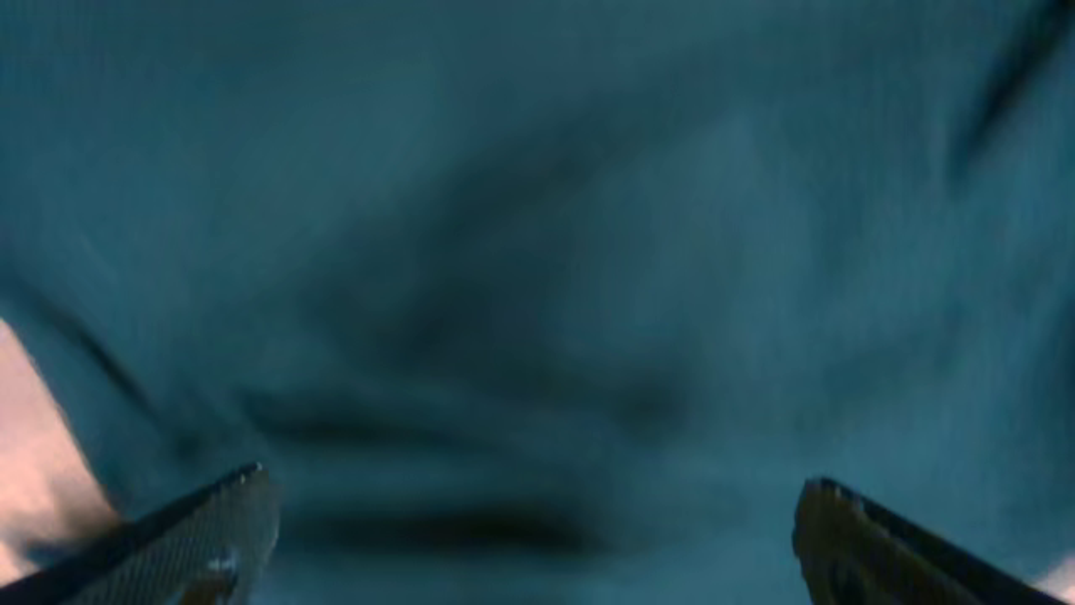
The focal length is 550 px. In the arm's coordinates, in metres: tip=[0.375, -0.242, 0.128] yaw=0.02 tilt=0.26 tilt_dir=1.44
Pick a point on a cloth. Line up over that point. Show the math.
Cloth: pixel (561, 268)
Spot straight below the gripper: (524, 321)
Gap right in the image ~ 0.015 m
Gap up in the image ~ 0.023 m
Image right, in the arm's axes = (cos(yaw), sin(yaw)) = (cos(0.02), sin(0.02)) = (1.000, 0.020)
Image up, in the arm's axes = (-sin(yaw), cos(yaw)) = (-0.020, 1.000)
Move = gap right * image right + gap up * image up = 0.015 * (1.000, 0.020) + 0.023 * (-0.020, 1.000) = (0.015, 0.023) m
New position = tip + move = (0.375, -0.242) + (0.015, 0.023) = (0.390, -0.219) m
Length of the move = sqrt(0.015**2 + 0.023**2) = 0.027 m
Lined up before moving (within 0.02 m)? 0.027 >= 0.02, so no
